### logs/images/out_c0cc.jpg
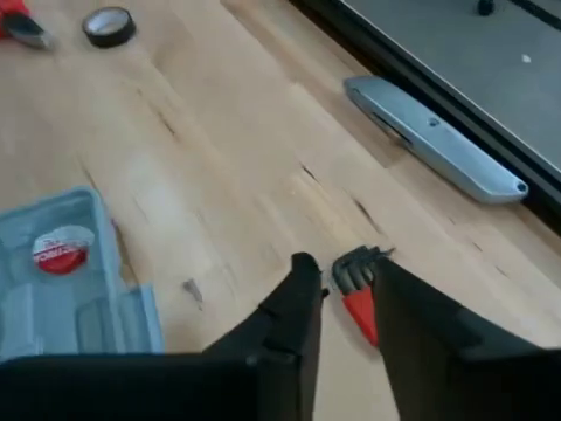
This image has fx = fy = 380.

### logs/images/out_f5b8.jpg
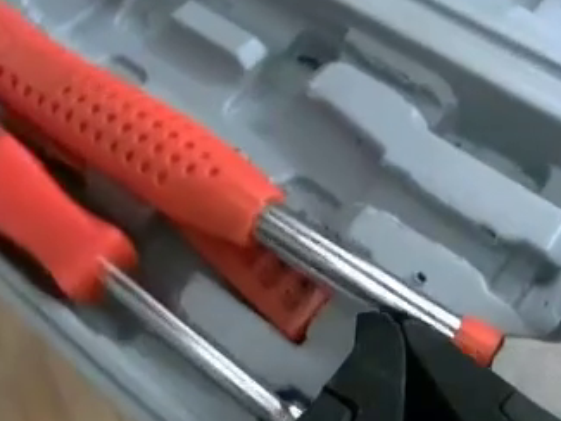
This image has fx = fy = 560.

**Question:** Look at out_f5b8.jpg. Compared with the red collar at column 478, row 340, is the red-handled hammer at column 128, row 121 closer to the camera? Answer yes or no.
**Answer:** No

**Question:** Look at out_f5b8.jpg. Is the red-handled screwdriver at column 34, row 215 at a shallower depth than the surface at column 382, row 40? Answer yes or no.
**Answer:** Yes

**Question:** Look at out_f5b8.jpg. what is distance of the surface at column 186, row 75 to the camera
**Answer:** 16.5cm

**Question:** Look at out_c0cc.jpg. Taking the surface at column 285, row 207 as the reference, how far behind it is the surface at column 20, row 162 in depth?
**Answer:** 4.3cm

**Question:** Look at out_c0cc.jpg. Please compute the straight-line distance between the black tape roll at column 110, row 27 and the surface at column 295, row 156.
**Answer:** 22.1cm

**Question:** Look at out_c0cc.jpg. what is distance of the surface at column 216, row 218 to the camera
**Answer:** 25.2cm

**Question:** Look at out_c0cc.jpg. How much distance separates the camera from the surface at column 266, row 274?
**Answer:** 22.9cm

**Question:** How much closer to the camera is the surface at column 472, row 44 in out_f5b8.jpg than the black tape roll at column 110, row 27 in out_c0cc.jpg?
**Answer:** 21.2cm

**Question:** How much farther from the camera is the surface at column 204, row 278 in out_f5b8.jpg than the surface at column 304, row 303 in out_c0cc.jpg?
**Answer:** 5.5cm

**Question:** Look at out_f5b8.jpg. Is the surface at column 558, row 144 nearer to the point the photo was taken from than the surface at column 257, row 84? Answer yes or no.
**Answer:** Yes

